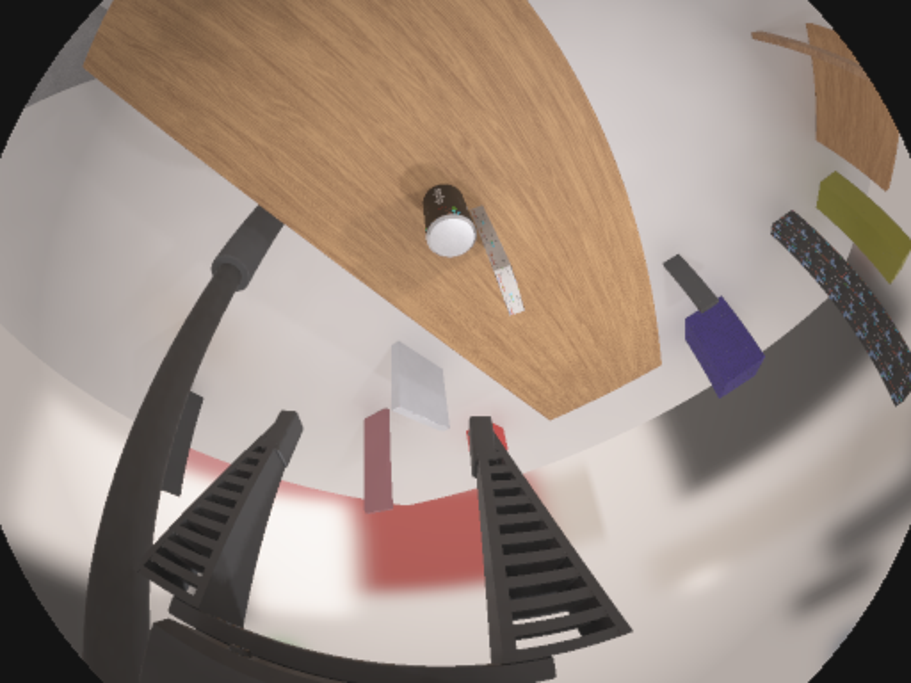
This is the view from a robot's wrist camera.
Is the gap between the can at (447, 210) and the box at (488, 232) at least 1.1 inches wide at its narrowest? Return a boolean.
False
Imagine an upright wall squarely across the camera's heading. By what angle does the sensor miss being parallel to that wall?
40°.
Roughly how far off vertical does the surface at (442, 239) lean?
89°.
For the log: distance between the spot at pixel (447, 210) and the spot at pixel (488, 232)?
3.0 inches.
